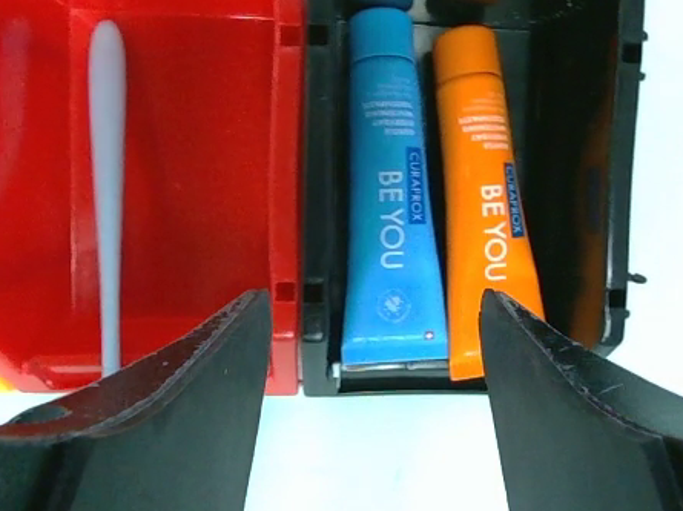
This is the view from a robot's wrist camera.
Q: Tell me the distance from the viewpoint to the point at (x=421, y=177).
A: 247 millimeters
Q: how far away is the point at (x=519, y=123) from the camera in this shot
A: 278 millimeters
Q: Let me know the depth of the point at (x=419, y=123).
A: 250 millimeters
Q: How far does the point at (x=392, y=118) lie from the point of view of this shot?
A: 242 millimeters
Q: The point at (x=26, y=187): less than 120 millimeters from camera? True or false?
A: false
